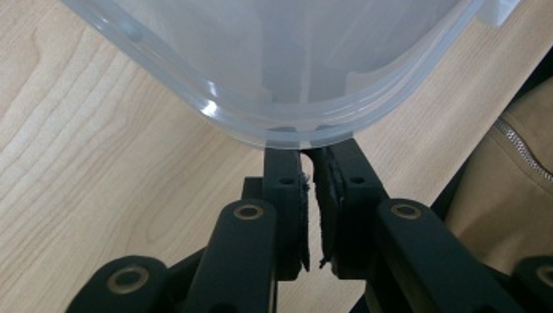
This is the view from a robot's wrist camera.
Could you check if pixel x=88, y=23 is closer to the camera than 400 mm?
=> Yes
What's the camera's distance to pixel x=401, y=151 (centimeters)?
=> Looks like 22.6 cm.
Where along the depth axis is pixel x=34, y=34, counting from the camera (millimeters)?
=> Roughly 205 mm from the viewpoint.
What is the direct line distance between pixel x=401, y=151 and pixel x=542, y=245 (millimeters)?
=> Estimated: 121 mm.
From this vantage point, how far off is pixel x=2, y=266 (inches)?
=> Roughly 8.1 in from the viewpoint.
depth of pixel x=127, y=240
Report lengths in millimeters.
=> 210 mm, roughly.
